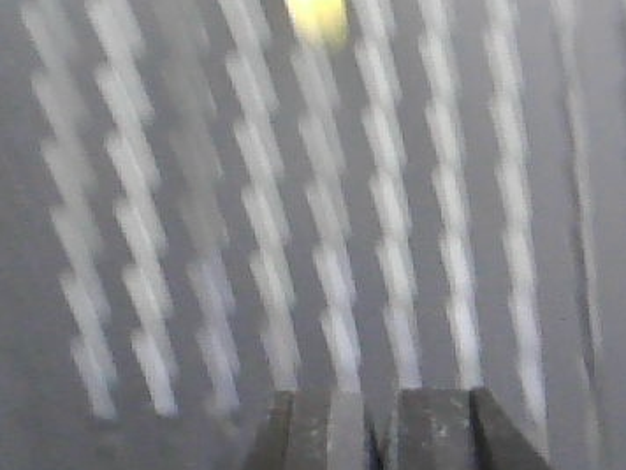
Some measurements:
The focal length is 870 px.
sensor-to-spot at x=92, y=256 distance (m) = 0.23
the spot at x=447, y=236 depth from viewpoint (m) = 0.22
the spot at x=415, y=20 camera range (m) = 0.22
distance from the spot at x=92, y=256 to the spot at x=447, y=236 (m) = 0.09
the spot at x=71, y=50 camera range (m) = 0.23
spatial distance the spot at x=215, y=308 to the spot at x=71, y=50 (m) = 0.08
spatial distance the spot at x=519, y=74 to the spot at x=48, y=215 (m) = 0.13
distance from camera to the spot at x=215, y=308 (m) = 0.23
